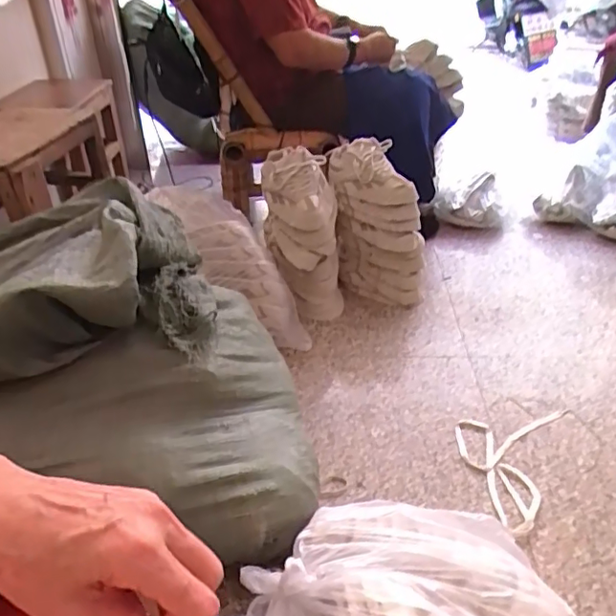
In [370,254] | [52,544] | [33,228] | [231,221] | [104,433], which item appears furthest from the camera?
[370,254]

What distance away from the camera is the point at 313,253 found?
126.7 centimetres

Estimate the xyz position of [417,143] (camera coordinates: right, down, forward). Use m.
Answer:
(0.294, -0.440, 1.511)

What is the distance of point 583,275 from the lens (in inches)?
61.59

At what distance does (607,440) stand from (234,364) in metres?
0.729

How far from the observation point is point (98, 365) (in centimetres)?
73.2

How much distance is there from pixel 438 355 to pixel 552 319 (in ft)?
1.106

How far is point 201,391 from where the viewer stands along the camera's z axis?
0.774 m

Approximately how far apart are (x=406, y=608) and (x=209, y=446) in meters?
0.317

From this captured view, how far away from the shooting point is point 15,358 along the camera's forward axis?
0.684m

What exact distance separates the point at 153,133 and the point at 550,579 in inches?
63.98

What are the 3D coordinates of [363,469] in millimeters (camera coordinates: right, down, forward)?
(99, 289, 1011)

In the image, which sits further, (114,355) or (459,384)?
(459,384)

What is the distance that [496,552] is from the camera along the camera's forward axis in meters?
0.768

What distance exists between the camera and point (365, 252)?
141.0 cm

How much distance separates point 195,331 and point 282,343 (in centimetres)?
44.9

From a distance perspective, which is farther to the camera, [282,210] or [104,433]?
[282,210]

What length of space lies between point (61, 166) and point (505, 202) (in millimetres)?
1330

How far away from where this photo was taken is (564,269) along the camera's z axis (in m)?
1.595

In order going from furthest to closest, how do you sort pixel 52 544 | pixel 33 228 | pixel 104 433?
1. pixel 33 228
2. pixel 104 433
3. pixel 52 544

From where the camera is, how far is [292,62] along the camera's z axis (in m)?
1.532

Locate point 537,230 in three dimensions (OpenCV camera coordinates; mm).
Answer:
(728, -248, 1790)
